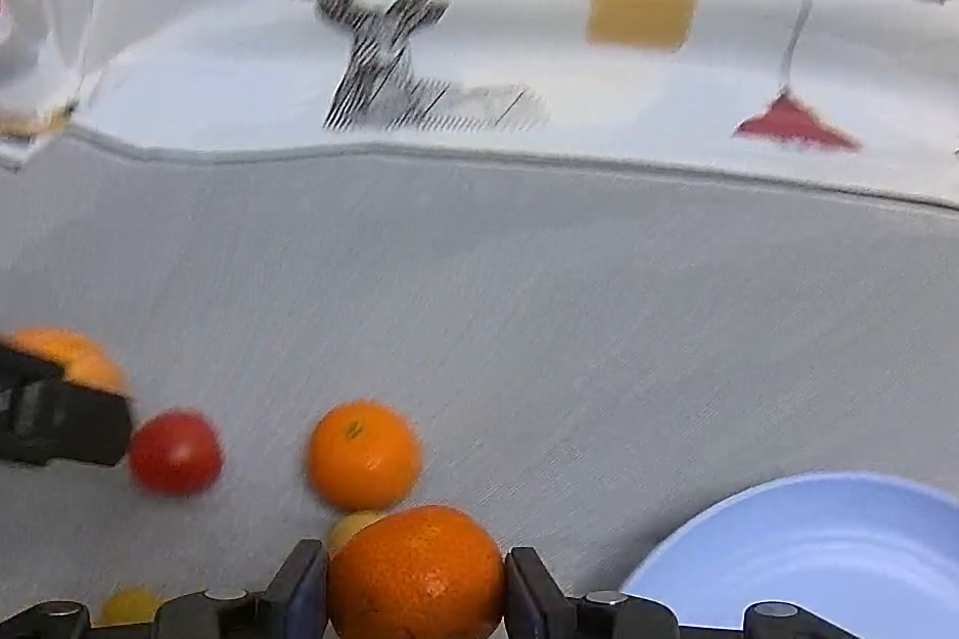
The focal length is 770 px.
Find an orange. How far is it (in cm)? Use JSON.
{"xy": [416, 590], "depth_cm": 12.4}
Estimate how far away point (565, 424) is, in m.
0.28
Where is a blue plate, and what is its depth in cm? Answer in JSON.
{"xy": [899, 562], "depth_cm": 22.3}
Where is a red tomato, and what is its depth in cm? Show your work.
Pixel: (172, 447)
Opposite edges: (176, 410), (176, 495)
Size in pixels = 495 - 410 = 85 px
Physical size ~ 3.0 cm
Depth = focal length * physical size / size in pixels = 770 * 3.0 / 85 = 27.2 cm
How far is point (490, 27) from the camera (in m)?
0.43
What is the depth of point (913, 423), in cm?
26.9
